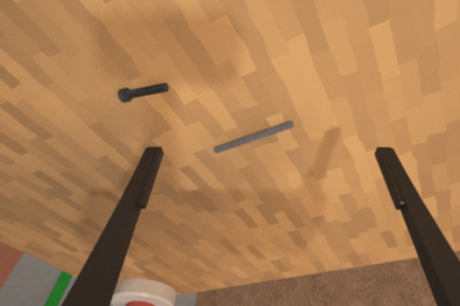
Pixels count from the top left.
1. Going 30 mm along the direction the fingers point: short of the driver bit still?
yes
2. Figure out the distance from the fingertips to the bolt. Reply in plain English.
Approximately 94 mm.
3. Fingertips to the spot at pixel (325, 216): how far? Reply in plain English.
About 168 mm from the spot at pixel (325, 216).
4. Which way is the spot at pixel (293, 161) from the gripper, left or right? Reply in plain English.
Easy: right.
5. how far ahead of the gripper tips is the spot at pixel (293, 161) along its axis
Reply in plain English.
Approximately 50 mm.
6. Sideways, where's the driver bit compared to the fingertips? Reply in plain English.
8 mm left, more or less.
